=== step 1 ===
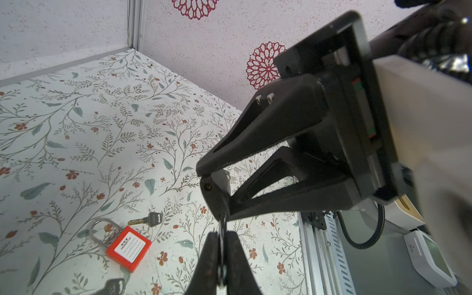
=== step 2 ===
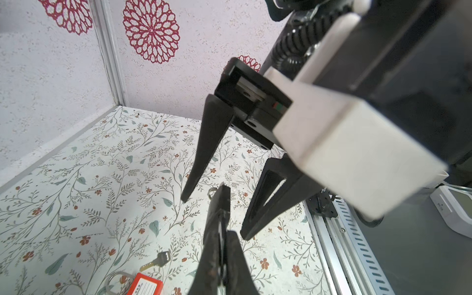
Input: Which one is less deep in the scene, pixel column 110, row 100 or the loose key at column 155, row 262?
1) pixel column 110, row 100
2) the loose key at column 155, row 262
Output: 2
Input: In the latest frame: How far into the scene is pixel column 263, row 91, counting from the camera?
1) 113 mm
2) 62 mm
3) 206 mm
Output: 1
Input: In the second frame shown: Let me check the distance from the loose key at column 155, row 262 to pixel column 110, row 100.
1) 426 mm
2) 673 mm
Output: 2
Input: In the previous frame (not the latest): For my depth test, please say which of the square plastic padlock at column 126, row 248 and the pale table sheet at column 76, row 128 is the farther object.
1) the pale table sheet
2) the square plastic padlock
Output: 1
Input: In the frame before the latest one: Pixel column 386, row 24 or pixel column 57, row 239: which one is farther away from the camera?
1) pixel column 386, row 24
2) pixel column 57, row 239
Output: 1
